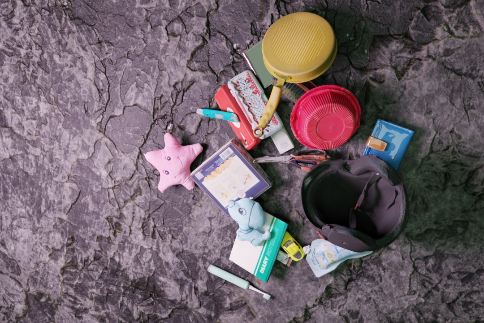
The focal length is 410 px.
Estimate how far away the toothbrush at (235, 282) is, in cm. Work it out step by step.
Opposite edges: (208, 267), (270, 297)
Real span across the view ≈ 22.7 cm
Apparent span = √((270 − 208)² + (297 − 267)²) = 69 px
Depth = focal length × real span ÷ apparent span = 410 × 22.7 ÷ 69 = 134.9 cm
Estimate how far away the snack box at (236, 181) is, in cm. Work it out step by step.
Opposite edges: (216, 151), (256, 197)
Real span across the view ≈ 18.7 cm
Apparent span = √((256 − 216)² + (197 − 151)²) = 61 px
Depth = focal length × real span ÷ apparent span = 410 × 18.7 ÷ 61 = 125.7 cm
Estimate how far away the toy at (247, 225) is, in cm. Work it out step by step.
Opposite edges: (241, 198), (257, 246)
Real span across the view ≈ 15.2 cm
Apparent span = √((257 − 241)² + (246 − 198)²) = 51 px
Depth = focal length × real span ÷ apparent span = 410 × 15.2 ÷ 51 = 122.2 cm
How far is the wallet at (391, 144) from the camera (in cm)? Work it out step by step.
Opposite edges: (411, 130), (394, 169)
Real span across the view ≈ 11.5 cm
Apparent span = √((411 − 394)² + (169 − 130)²) = 43 px
Depth = focal length × real span ÷ apparent span = 410 × 11.5 ÷ 43 = 109.7 cm
